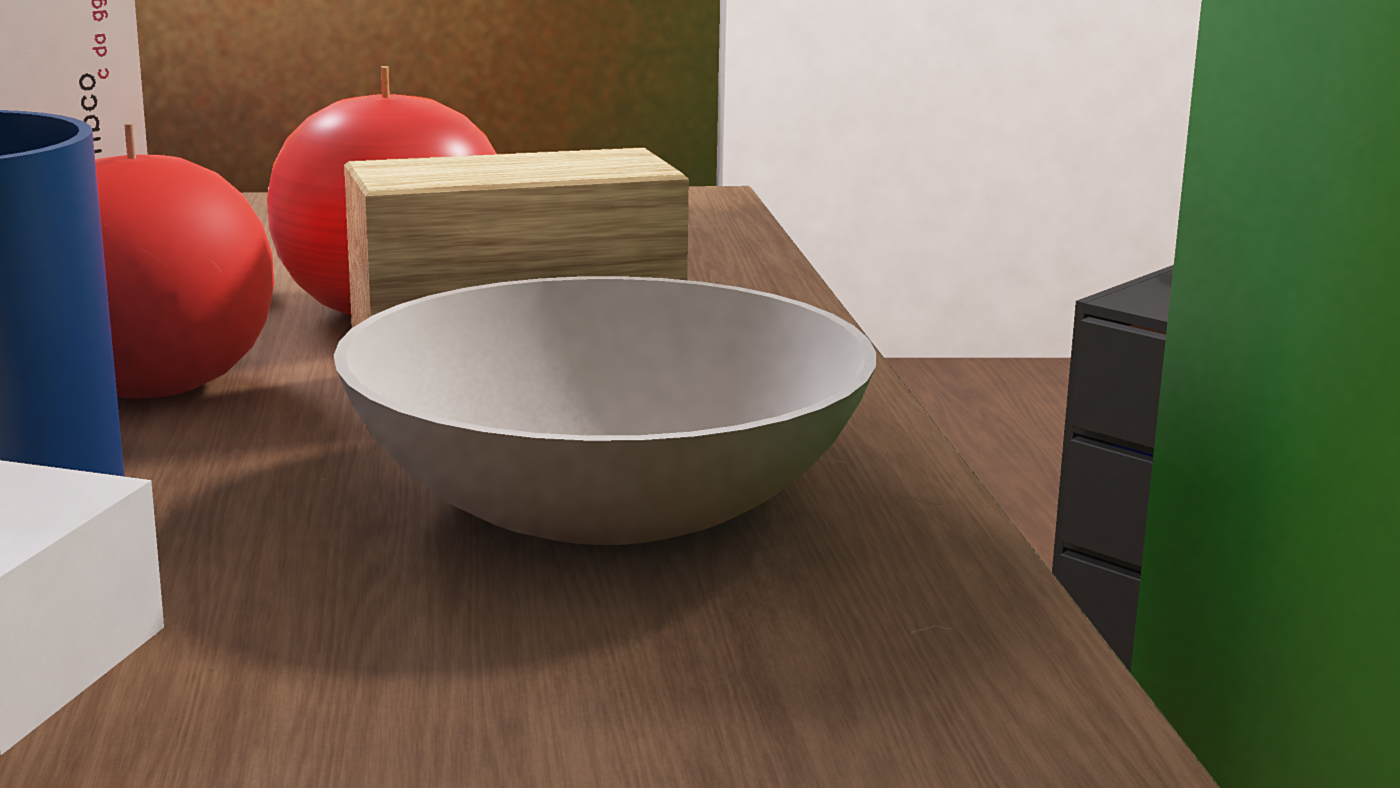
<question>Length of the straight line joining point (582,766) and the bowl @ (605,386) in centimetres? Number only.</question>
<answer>18.6</answer>
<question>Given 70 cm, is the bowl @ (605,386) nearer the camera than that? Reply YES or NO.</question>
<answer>YES</answer>
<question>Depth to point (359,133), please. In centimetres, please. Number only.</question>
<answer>58.7</answer>
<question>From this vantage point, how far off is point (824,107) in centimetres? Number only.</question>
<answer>300.7</answer>
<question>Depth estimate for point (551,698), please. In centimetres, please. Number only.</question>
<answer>37.3</answer>
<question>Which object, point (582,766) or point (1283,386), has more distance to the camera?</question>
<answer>point (1283,386)</answer>
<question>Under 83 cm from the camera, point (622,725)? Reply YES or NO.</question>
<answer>YES</answer>
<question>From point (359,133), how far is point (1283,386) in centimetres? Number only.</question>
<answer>42.3</answer>
